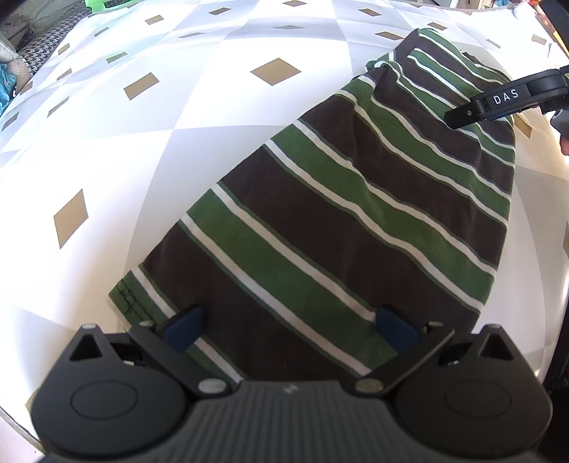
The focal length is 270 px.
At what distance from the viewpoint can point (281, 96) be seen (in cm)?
23.6

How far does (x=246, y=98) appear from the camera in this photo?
0.23m

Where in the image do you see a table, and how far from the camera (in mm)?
(142,149), 214 mm

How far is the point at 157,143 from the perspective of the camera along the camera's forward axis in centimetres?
21.6

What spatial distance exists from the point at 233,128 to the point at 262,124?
2.7 cm

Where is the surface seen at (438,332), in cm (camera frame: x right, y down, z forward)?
(5.4, 3.1, 8.2)

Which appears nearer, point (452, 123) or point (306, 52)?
point (452, 123)

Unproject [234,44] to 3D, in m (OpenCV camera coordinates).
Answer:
(-0.077, -0.278, 0.283)

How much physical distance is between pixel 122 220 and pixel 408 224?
0.22m

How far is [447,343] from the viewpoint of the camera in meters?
0.08

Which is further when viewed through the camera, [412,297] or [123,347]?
[412,297]

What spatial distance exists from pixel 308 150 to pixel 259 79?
0.446ft

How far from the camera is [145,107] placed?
23.8 cm

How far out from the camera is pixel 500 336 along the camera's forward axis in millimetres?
70

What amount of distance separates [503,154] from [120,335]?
33.8 cm

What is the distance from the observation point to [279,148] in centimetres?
18.8

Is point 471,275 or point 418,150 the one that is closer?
point 471,275

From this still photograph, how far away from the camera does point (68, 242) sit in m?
0.18
